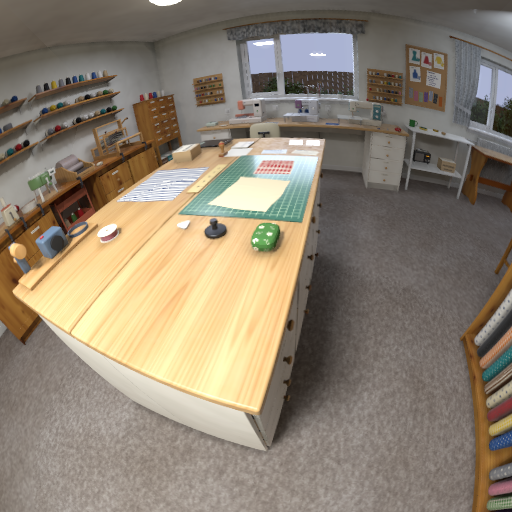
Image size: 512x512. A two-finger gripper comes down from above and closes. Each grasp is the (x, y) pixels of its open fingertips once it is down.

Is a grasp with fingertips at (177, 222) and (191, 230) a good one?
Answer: Yes

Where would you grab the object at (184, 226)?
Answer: [[177, 222], [193, 229]]

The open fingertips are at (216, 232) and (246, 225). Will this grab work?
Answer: No

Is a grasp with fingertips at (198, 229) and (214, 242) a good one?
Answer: No

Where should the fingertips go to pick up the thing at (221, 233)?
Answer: [[200, 233], [230, 227]]

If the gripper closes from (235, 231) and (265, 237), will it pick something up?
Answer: No

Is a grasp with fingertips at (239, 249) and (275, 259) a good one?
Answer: No

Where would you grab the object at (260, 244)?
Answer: [[250, 237], [283, 244]]

